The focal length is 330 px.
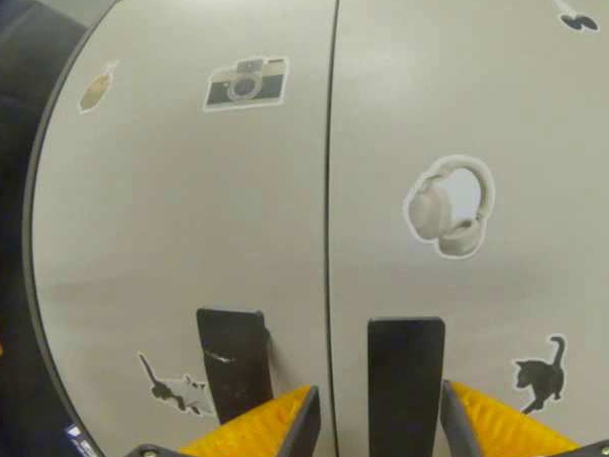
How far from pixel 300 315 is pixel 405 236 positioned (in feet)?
0.203

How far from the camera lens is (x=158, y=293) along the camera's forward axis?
0.515 ft

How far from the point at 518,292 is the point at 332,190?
100 mm

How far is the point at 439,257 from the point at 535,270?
4.8cm

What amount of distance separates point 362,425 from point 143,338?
0.422 feet

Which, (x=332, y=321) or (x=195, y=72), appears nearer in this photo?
(x=332, y=321)

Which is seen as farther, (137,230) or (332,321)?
(137,230)

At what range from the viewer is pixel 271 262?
0.477 ft

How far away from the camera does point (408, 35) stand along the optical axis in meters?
0.140

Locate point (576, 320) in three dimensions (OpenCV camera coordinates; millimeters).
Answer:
(129, 49, 108)

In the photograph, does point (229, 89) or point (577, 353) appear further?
point (229, 89)

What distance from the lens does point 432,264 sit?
0.128m

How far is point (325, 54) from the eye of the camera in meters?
0.150

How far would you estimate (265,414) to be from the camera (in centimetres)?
10.7

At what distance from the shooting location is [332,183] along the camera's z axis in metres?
0.142

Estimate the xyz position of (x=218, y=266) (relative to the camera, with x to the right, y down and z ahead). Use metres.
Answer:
(-0.042, 0.020, 0.150)

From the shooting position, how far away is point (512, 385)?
113mm
